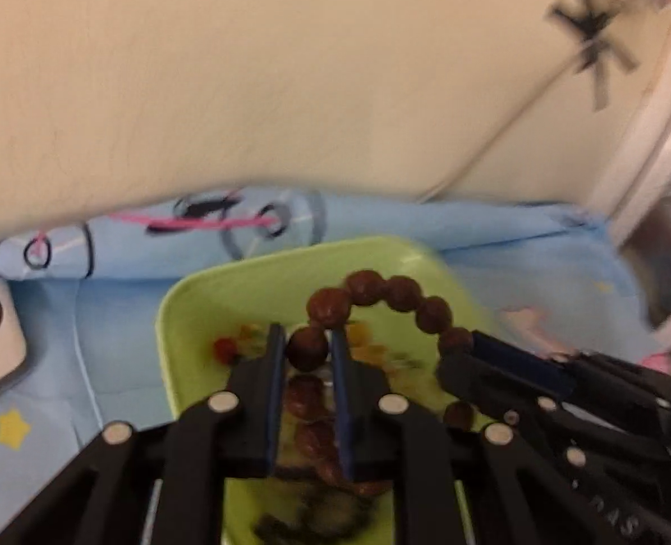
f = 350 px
The scene depth at the spot at (x=478, y=24) is 18.5 cm.
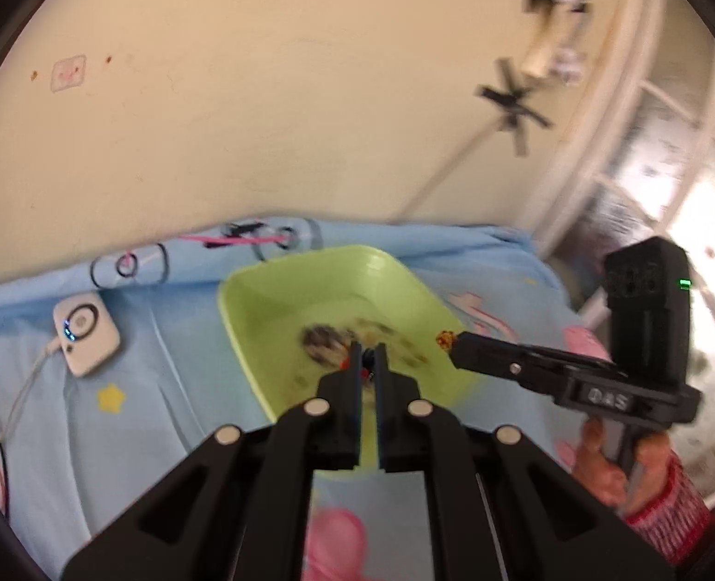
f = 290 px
The scene depth at the spot at (x=489, y=83) is 25.7 cm.
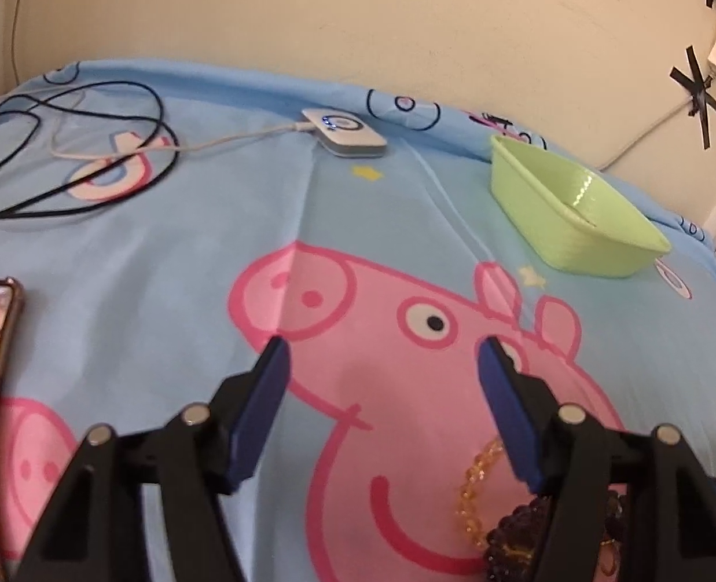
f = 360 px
The scene depth at the spot at (x=118, y=284) is 15.1 cm.
